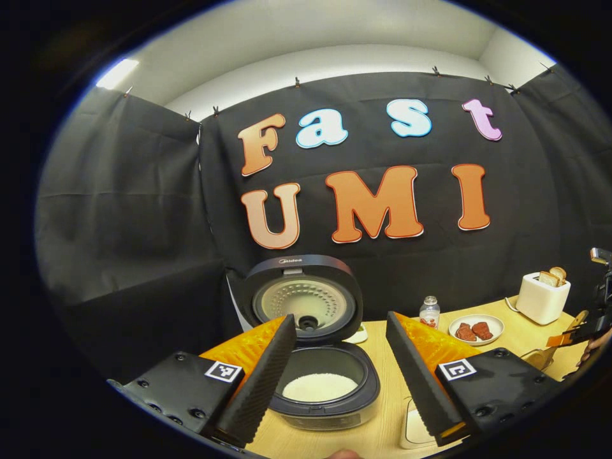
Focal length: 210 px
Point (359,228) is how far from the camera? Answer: 78.4 cm.
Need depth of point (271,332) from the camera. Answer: 11.7 cm.
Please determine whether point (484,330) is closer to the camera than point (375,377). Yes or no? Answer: No.
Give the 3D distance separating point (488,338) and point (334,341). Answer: 50.6 cm.
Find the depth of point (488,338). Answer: 35.3 cm.
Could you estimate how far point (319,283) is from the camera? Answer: 34.9 cm.
